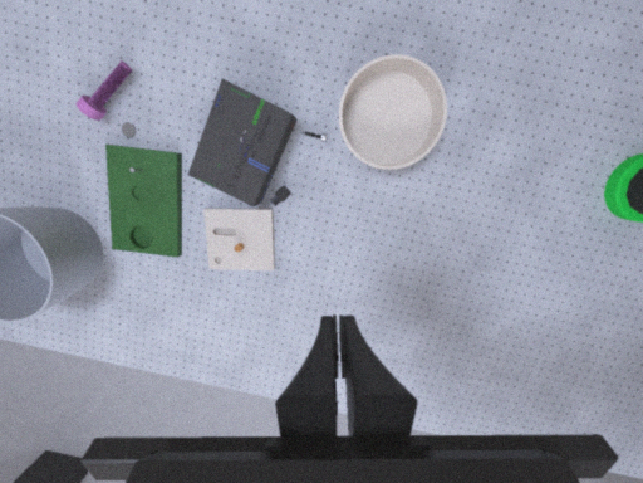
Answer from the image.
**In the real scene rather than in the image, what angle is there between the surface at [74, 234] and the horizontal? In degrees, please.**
Around 83°

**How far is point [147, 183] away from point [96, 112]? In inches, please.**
Around 4.1 in

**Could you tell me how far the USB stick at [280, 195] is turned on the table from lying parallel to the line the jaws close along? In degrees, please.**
Around 42°

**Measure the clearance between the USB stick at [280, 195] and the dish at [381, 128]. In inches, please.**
Around 3.9 in

